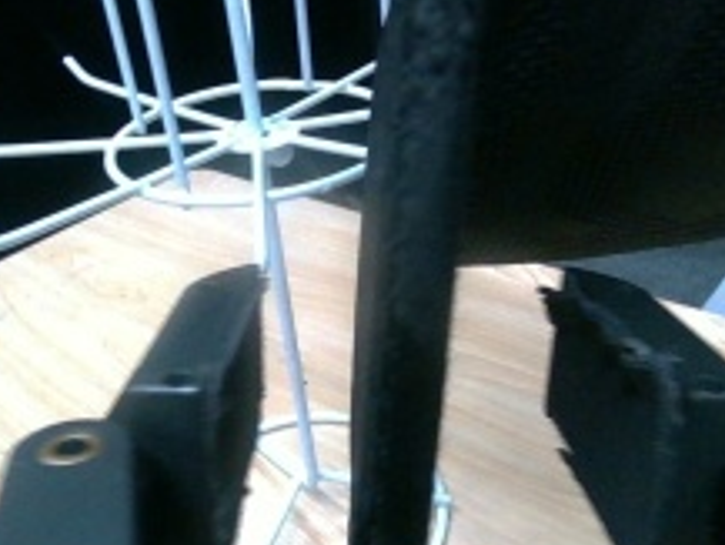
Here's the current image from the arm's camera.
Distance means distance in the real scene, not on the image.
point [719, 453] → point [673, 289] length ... 1705 mm.
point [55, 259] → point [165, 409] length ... 593 mm.
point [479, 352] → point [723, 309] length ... 1236 mm.
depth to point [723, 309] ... 1509 mm.
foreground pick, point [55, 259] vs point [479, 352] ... Point [479, 352].
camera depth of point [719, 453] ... 75 mm.
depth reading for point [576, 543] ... 342 mm.
